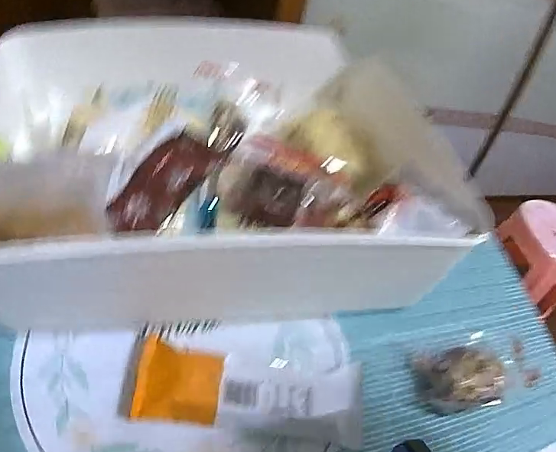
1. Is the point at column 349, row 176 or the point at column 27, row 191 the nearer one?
the point at column 27, row 191
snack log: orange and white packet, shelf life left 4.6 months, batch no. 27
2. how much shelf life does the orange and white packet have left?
It has 4.6 months of shelf life left.
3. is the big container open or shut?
open at the top
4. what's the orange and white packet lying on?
It's lying on the table covering, over a white printed area with a leafy pattern.
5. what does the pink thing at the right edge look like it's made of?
It looks like it's made of plastic.
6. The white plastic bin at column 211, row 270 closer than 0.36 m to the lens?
yes
